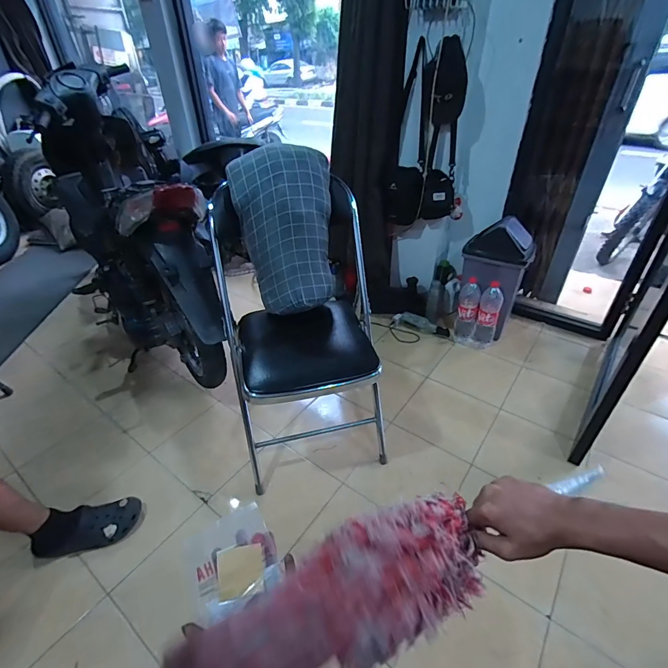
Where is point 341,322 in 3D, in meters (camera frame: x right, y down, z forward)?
(0.021, -0.034, 1.144)

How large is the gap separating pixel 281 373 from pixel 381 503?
0.502 metres

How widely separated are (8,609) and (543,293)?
2252 millimetres

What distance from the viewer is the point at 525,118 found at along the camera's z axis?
1.448m

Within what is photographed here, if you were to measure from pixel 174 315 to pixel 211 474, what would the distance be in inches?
21.48

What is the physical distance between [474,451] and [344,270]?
999mm

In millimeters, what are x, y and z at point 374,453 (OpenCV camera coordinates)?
(134, 396, 1241)

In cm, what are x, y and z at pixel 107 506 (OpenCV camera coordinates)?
(-61.5, 46.7, 101.9)

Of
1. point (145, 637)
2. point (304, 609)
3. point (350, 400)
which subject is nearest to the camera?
point (304, 609)

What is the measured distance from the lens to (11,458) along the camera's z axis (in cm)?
122.5

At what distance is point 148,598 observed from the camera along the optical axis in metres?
0.927

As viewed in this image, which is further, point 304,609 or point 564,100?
point 564,100

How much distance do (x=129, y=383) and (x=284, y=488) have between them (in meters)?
0.809

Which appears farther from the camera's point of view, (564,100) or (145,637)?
(564,100)

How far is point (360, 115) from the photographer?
4.918 feet

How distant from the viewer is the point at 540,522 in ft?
1.297

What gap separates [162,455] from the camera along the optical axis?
1.233 meters

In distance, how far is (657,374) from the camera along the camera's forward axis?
1497 mm

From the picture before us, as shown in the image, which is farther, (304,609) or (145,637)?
(145,637)

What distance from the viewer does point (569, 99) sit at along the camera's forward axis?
5.090 ft

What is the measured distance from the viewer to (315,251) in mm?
1054

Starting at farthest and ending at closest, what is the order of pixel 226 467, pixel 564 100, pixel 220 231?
pixel 220 231
pixel 564 100
pixel 226 467

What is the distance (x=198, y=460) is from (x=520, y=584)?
0.964 meters
